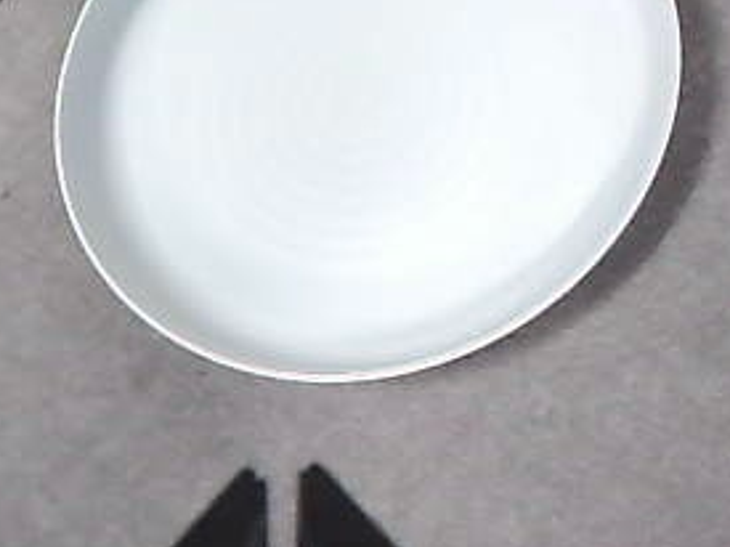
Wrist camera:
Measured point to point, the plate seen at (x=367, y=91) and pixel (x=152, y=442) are 12 cm apart.
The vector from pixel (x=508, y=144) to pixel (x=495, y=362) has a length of 6 cm.
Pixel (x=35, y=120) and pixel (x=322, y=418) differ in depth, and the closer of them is pixel (x=322, y=418).
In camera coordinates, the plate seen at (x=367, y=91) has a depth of 36 cm.
